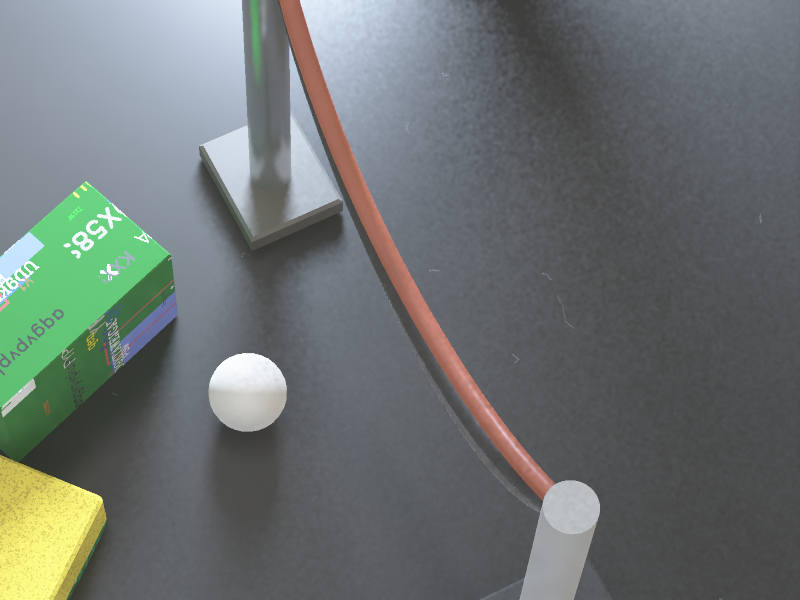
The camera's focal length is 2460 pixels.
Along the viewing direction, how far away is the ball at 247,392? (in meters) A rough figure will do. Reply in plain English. 1.3 metres.
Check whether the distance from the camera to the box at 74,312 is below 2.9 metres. yep
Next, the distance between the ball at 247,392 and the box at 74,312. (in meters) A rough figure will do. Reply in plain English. That's roughly 0.1 metres.
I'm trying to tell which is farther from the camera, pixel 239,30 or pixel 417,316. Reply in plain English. Pixel 239,30 is the farther one.
